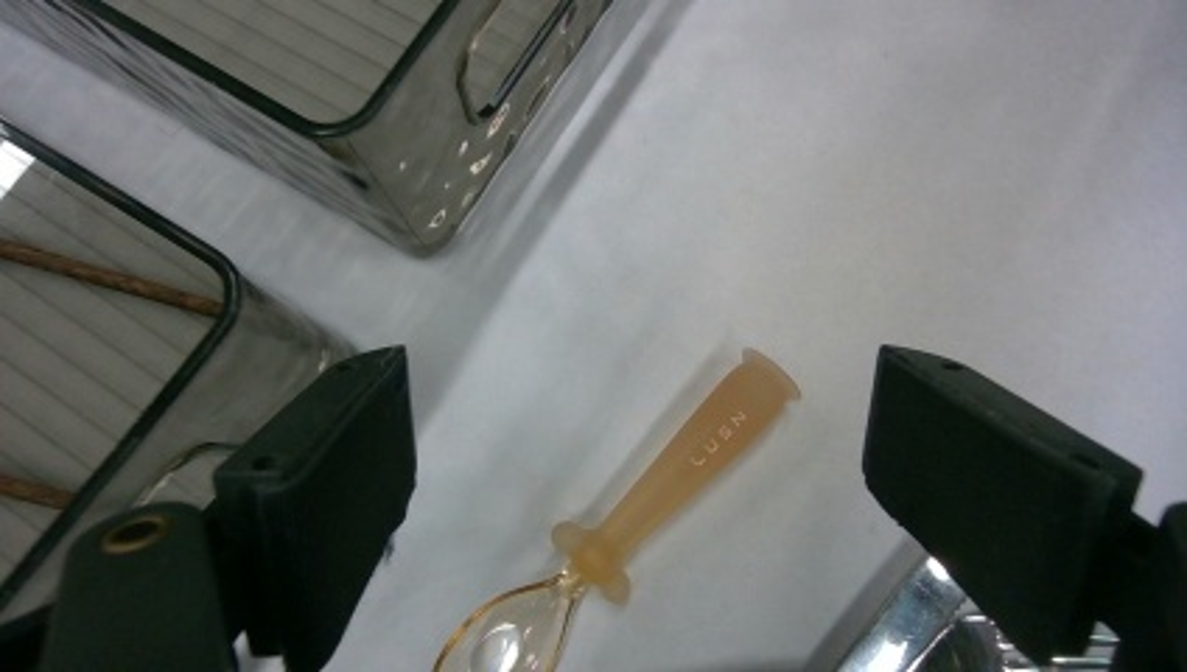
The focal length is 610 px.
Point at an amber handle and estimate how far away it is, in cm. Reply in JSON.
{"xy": [748, 399], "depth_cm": 17.6}
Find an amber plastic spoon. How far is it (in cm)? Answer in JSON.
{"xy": [508, 637], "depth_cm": 16.9}
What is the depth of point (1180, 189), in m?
0.198
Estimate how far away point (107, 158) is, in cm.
19.9
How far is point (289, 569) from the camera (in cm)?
6.2
